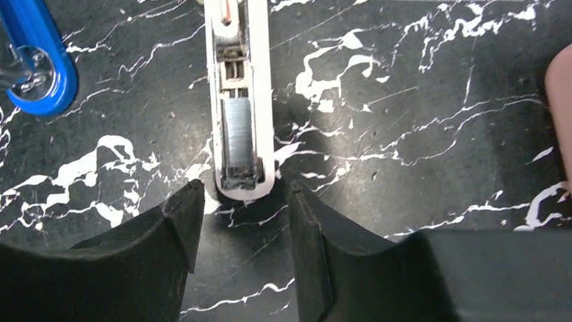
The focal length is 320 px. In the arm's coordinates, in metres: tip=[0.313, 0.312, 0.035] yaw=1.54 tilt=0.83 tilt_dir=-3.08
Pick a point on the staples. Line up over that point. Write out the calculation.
Staples: at (237, 134)
Spot straight below the gripper: (244, 186)
Offset right in the image ≈ -0.002 m
Offset up in the image ≈ 0.025 m
Image right, in the arm's axes = (cos(yaw), sin(yaw)) = (cos(1.54), sin(1.54)) = (0.031, 1.000)
Image up, in the arm's axes = (-sin(yaw), cos(yaw)) = (-1.000, 0.031)
Move = offset right · image right + offset up · image up = -0.002 · (0.031, 1.000) + 0.025 · (-1.000, 0.031) = (-0.025, -0.001) m
New position = tip + move = (0.313, 0.312) + (-0.025, -0.001) = (0.288, 0.311) m
Length of the move = √((-0.025)² + (-0.001)²) = 0.025 m
Lined up before the move (within 0.02 m)? 0.025 ≥ 0.02, so no
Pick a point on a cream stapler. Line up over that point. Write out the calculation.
Cream stapler: at (263, 101)
Spot straight below the gripper: (244, 186)
Offset right in the image ≈ 0.010 m
Offset up in the image ≈ 0.039 m
Image right, in the arm's axes = (cos(yaw), sin(yaw)) = (cos(1.54), sin(1.54)) = (0.031, 1.000)
Image up, in the arm's axes = (-sin(yaw), cos(yaw)) = (-1.000, 0.031)
Move = offset right · image right + offset up · image up = 0.010 · (0.031, 1.000) + 0.039 · (-1.000, 0.031) = (-0.039, 0.011) m
New position = tip + move = (0.313, 0.312) + (-0.039, 0.011) = (0.274, 0.323) m
Length of the move = √((-0.039)² + 0.011²) = 0.041 m
Lined up before the move (within 0.02 m)? 0.041 ≥ 0.02, so no
